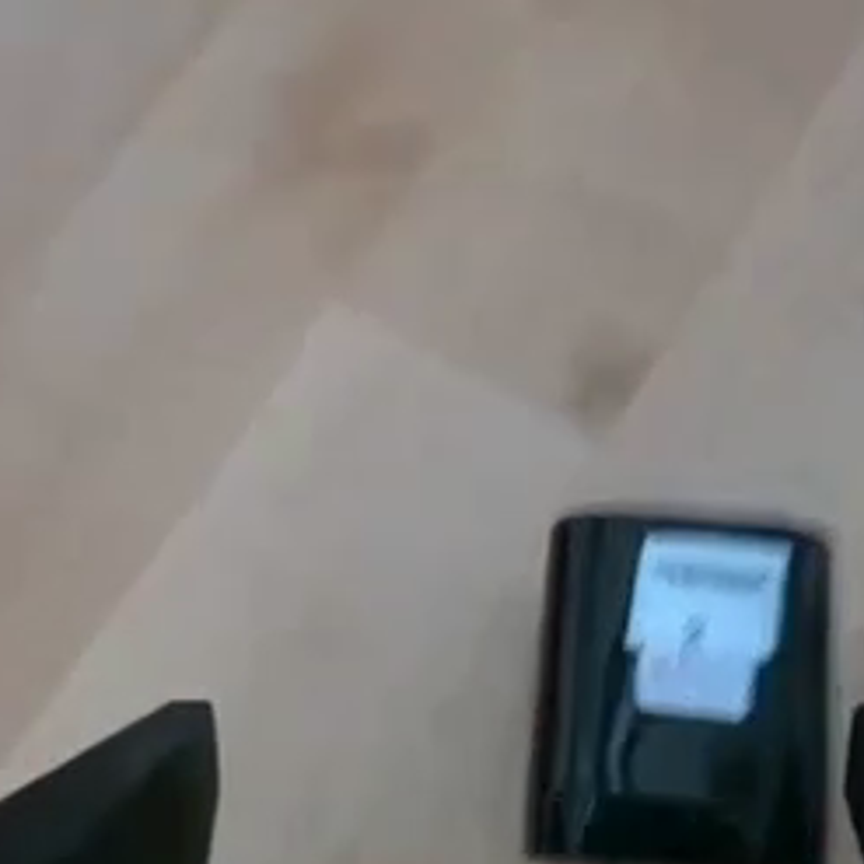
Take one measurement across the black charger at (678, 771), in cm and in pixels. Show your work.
Actual span ~ 2.9 cm
Edge pixels: (534, 763), (823, 781)
Span in the image = sqrt((823 - 534)**2 + (781 - 763)**2) = 290 px
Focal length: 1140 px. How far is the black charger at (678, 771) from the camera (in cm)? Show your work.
Depth = focal length * actual span / span in the image = 1140 * 2.9 / 290 = 11.4 cm
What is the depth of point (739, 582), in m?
0.119
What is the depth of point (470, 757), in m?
0.147
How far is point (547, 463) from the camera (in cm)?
15.8
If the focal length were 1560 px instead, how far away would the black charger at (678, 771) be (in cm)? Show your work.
Depth = focal length * actual span / span in the image = 1560 * 2.9 / 290 = 15.6 cm
